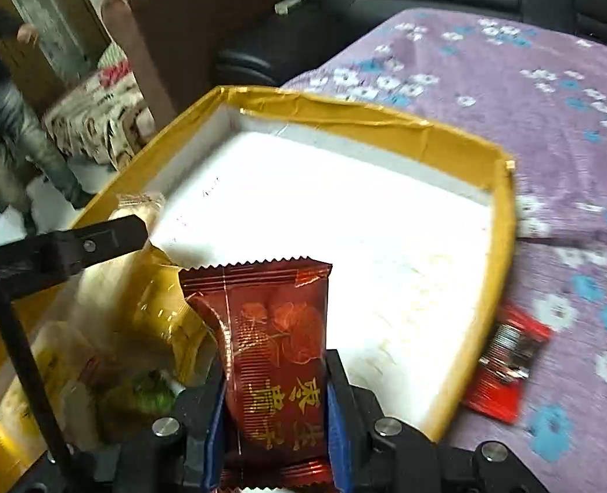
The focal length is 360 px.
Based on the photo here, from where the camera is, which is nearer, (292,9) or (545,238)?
(545,238)

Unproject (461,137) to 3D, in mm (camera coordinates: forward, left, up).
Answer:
(185, -91, 63)

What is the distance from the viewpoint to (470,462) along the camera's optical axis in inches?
2.59

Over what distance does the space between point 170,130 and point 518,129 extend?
0.27 meters

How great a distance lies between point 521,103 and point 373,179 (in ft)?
0.60

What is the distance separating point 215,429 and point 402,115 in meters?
0.20

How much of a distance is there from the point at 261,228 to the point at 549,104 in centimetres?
28.9

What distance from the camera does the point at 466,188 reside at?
0.652ft

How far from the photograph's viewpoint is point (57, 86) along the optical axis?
6.898 ft

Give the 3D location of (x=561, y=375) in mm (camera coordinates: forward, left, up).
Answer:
(134, -129, -60)

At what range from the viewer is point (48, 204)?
1807 mm

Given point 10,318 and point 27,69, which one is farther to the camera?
point 27,69

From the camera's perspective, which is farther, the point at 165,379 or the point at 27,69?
the point at 27,69

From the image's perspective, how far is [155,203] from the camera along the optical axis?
0.18 meters

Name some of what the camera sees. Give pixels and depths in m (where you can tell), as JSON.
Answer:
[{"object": "small red packet", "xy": [510, 362], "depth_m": 0.135}, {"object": "purple flowered tablecloth", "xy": [600, 136]}, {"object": "dark red snack packet", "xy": [269, 333], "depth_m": 0.096}]

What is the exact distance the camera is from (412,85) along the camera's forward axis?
0.30 metres

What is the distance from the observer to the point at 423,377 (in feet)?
0.49

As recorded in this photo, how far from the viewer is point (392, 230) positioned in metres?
0.20
